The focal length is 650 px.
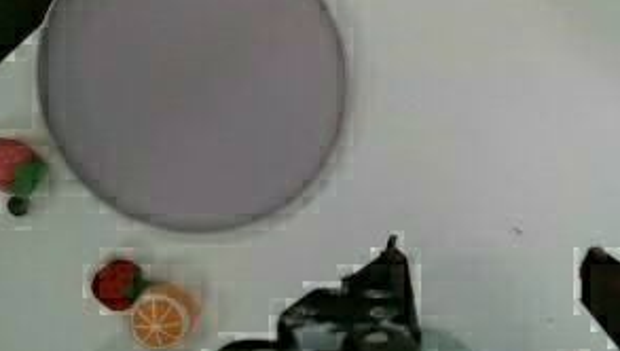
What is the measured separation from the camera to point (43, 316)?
0.566 metres

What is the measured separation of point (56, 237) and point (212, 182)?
0.137 m

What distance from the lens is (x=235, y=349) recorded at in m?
0.107

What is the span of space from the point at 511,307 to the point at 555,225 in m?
0.077

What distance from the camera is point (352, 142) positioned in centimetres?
54.1

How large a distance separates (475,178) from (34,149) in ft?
1.196

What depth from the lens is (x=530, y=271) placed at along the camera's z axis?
0.523 m

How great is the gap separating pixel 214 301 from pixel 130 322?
0.071 meters

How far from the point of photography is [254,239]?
549 millimetres

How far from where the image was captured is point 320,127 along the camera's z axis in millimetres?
539

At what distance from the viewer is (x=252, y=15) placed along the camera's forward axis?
1.774 feet

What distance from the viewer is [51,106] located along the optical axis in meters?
0.551

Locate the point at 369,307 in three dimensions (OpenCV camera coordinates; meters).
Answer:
(0.011, 0.025, 0.125)

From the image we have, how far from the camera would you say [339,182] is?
0.542 m

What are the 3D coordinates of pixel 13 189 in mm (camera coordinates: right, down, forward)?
(-233, 10, 543)

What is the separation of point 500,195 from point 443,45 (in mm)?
134

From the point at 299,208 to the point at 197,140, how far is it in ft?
0.330

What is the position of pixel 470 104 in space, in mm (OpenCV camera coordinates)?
(134, -59, 532)
